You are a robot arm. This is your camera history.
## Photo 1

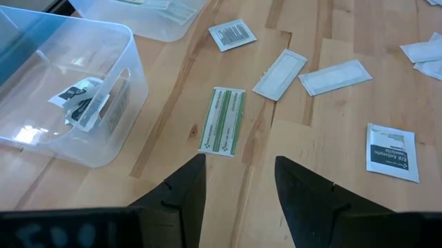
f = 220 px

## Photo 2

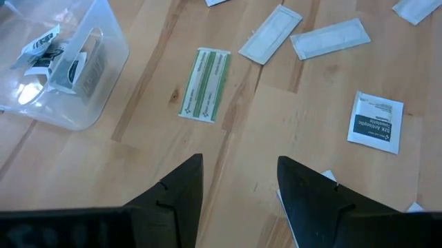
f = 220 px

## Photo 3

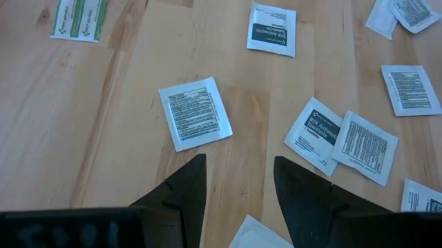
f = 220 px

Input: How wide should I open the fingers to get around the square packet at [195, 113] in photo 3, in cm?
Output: 5.0
